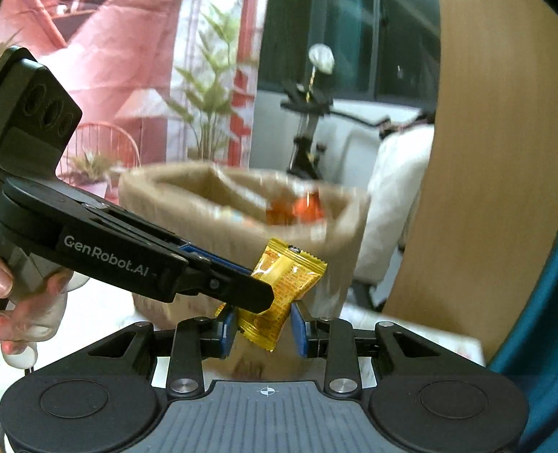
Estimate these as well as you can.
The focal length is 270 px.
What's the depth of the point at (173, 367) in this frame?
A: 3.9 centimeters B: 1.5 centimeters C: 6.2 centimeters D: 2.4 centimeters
C: 6.2 centimeters
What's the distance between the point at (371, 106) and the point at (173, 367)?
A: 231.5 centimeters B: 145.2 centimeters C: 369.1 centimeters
B: 145.2 centimeters
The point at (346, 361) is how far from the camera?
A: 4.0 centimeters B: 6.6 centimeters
B: 6.6 centimeters
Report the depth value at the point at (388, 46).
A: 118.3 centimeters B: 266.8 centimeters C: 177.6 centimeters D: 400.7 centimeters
A: 118.3 centimeters
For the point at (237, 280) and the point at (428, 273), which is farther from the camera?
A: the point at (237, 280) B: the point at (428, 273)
B: the point at (428, 273)
